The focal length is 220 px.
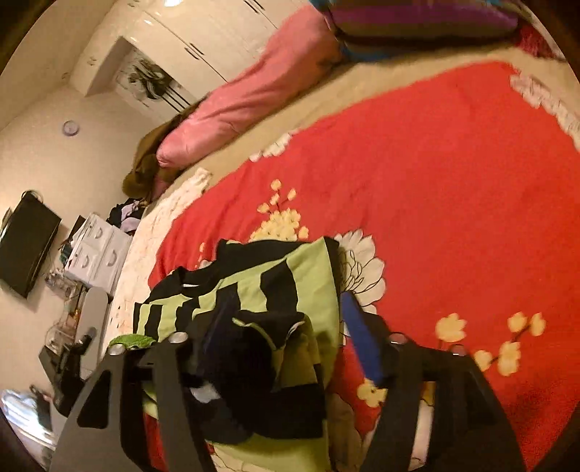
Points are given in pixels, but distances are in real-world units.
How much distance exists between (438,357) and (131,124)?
349.6 centimetres

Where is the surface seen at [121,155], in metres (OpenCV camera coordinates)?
(-1.997, -1.000, 1.977)

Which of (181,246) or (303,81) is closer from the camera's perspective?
(181,246)

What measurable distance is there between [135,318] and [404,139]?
542 millimetres

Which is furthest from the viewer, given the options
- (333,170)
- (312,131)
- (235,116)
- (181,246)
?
(235,116)

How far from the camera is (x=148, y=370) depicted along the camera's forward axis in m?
0.061

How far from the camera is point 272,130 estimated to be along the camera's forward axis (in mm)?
508

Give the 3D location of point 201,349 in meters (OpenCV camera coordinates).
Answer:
(-0.033, 0.042, 0.073)

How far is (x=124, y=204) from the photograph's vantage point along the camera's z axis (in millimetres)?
1617

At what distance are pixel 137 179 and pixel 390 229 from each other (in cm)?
111.8

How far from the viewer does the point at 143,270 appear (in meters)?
0.583

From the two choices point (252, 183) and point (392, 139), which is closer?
point (392, 139)

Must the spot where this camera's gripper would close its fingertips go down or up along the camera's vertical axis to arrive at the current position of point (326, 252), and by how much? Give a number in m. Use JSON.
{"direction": "up", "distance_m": 0.024}

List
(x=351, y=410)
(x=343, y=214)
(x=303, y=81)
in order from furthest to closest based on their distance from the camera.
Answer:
(x=303, y=81) > (x=343, y=214) > (x=351, y=410)

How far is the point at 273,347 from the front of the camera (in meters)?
0.118

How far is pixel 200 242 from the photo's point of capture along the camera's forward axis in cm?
39.6

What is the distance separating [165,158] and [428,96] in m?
0.998

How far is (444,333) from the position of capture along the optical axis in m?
0.120

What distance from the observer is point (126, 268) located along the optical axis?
30.07 inches

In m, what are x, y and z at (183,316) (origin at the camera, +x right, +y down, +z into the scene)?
(-0.153, 0.113, 0.286)

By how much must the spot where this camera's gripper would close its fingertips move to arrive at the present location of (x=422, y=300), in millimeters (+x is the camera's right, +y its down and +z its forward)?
(102, 11, 14)

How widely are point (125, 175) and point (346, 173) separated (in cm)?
266.1

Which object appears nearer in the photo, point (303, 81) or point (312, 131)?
point (312, 131)

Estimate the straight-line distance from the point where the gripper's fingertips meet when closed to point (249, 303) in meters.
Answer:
0.129

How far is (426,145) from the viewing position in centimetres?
20.1

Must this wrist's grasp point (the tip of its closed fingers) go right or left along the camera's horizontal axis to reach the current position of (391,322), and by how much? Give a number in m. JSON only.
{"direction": "right", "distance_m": 0.079}

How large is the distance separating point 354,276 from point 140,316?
388 millimetres
